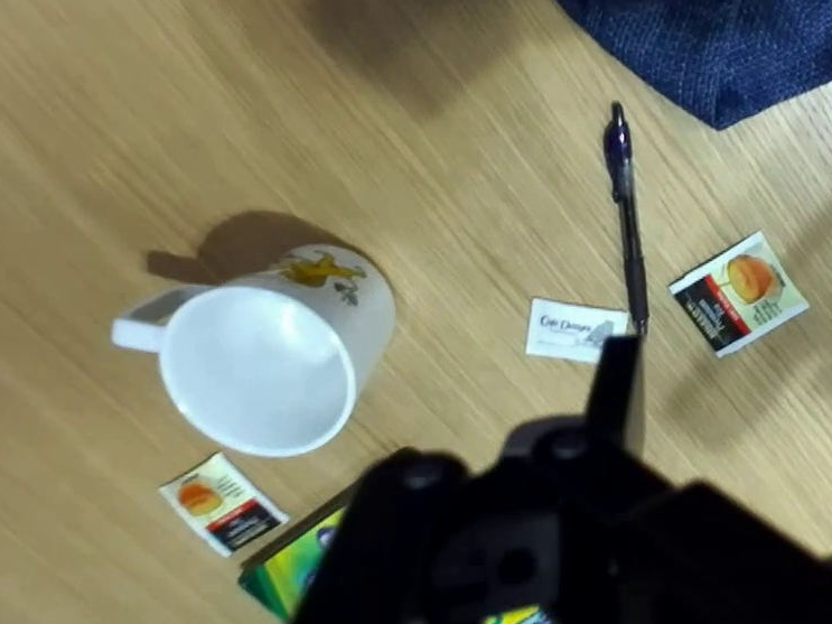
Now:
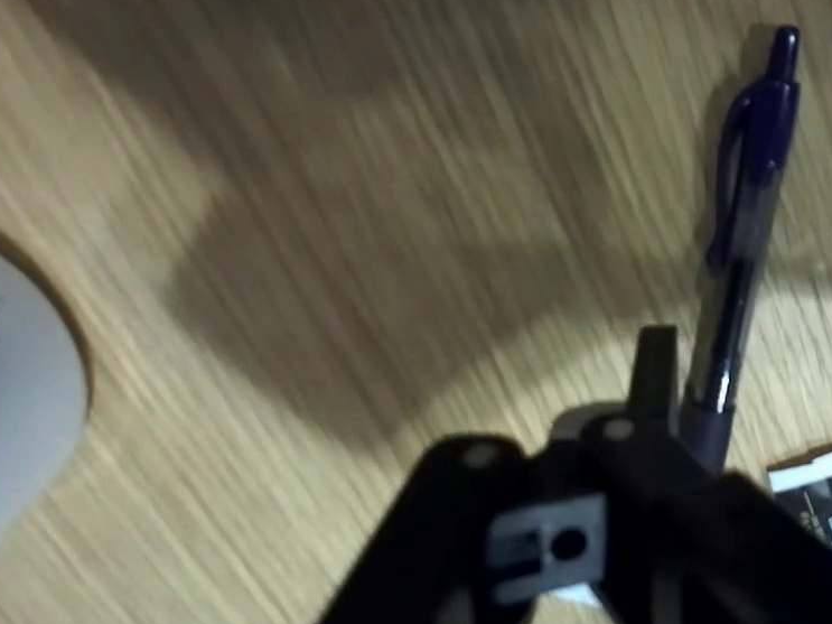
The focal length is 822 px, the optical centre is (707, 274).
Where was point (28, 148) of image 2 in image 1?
[357, 210]
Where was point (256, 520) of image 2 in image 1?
[463, 347]
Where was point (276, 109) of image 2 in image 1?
[440, 175]
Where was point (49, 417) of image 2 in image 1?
[385, 306]
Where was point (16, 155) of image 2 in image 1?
[353, 213]
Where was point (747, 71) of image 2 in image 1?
[608, 121]
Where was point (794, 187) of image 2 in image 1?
[640, 162]
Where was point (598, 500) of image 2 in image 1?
on the gripper
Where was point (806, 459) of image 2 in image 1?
[682, 277]
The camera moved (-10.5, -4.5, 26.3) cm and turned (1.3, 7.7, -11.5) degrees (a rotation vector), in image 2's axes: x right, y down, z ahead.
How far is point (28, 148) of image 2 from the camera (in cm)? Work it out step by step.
Match in image 1: (357, 210)
Lens distortion: small
Corrected for the turn = (357, 210) rotated by (-1.3, -7.7, 11.5) degrees = (239, 140)
Shift in x = 239 - 28 = 211 px
Pixels from centre = 239 - 707 = -468 px
Depth = (focal length · move right - pixels from centre · move ahead) / shift = (822 · (-10.5) - (-468) · 26.3) / 211 = (-8631 - (-12308.4)) / 211 = 3677.4 / 211 = 17.4 cm
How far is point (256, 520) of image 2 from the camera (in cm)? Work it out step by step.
Match in image 1: (463, 347)
Lens distortion: small
Corrected for the turn = (463, 347) rotated by (-1.3, -7.7, 11.5) degrees = (325, 306)
Shift in y = 306 - 520 = -214 px
Pixels from centre = 306 - 274 = 32 px
Depth = (focal length · move down - pixels from centre · move ahead) / shift = (822 · (-4.5) - 32 · 26.3) / (-214) = (-3699 - 841.6) / (-214) = -4540.6 / (-214) = 21.2 cm
